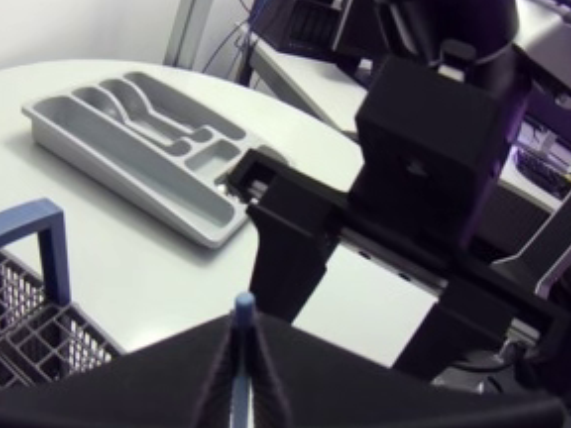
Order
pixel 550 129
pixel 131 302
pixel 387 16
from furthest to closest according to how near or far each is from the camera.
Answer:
pixel 550 129, pixel 131 302, pixel 387 16

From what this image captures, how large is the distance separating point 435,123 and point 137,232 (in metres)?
0.47

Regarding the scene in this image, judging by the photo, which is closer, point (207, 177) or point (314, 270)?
point (314, 270)

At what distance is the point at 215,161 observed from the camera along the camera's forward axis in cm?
69.4

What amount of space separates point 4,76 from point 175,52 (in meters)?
0.42

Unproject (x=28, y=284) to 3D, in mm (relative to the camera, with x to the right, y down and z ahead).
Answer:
(-182, 52, 282)

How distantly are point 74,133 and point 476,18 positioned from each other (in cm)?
63.6

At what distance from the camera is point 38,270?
42.9 cm

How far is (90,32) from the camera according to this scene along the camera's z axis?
3.181 feet

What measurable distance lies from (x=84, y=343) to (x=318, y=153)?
68.8cm

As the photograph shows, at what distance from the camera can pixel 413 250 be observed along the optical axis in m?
0.17

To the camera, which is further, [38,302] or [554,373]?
[554,373]

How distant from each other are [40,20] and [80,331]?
0.81 m

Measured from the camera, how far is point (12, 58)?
2.526 feet

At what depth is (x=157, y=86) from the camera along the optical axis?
781 mm

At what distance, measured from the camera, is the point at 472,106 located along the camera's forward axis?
128 millimetres

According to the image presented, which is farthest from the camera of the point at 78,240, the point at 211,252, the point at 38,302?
the point at 211,252

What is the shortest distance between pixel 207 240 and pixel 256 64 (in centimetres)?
107.9

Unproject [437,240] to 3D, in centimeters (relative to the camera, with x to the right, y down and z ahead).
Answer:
(5.9, 1.0, 16.9)

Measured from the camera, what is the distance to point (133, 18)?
3.647 ft

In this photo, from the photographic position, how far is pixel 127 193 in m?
0.55

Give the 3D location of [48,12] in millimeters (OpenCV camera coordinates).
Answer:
(-501, -437, 801)

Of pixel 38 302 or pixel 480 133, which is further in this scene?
pixel 38 302
